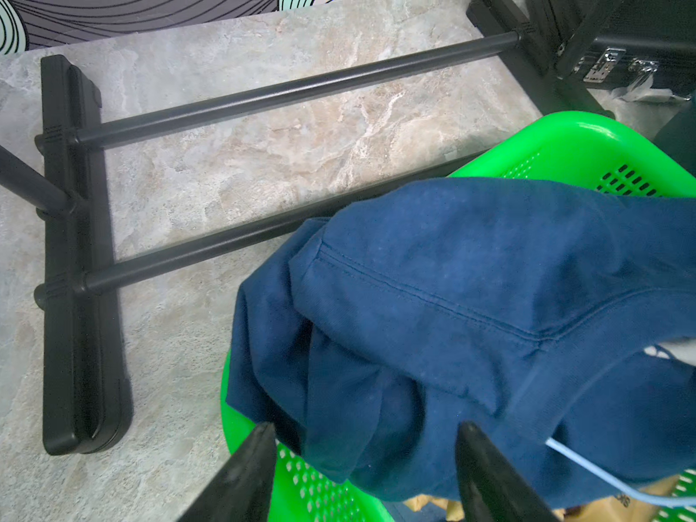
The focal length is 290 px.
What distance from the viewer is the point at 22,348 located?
0.870 feet

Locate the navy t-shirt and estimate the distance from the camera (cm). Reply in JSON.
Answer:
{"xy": [494, 270], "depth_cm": 15.5}

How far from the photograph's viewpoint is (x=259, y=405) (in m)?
0.162

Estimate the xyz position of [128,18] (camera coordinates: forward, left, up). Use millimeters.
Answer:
(427, 300, 312)

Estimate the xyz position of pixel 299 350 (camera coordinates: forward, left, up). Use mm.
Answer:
(165, 27, -47)

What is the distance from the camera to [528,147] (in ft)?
0.798

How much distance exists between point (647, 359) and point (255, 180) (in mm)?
344

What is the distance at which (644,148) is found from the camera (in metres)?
0.240

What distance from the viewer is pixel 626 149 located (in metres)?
0.245

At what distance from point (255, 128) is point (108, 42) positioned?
249mm

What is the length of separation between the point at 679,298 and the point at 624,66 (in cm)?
40.6

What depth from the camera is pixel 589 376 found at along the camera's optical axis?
0.439 ft

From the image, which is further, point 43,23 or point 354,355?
point 43,23

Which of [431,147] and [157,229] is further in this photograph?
[431,147]

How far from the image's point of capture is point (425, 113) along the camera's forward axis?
37.4 centimetres

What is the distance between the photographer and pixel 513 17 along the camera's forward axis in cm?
40.8

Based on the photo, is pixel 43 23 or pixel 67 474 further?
pixel 43 23

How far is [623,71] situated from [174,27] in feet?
2.065
